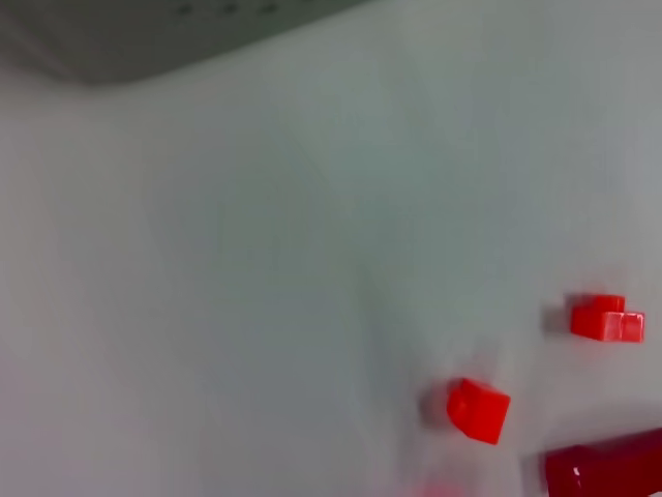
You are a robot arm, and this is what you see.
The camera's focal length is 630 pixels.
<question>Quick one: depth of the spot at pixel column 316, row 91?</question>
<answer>18.8 cm.</answer>
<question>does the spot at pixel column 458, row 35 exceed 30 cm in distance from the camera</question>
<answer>No.</answer>
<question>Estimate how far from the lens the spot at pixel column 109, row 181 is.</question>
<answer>17.9 cm.</answer>
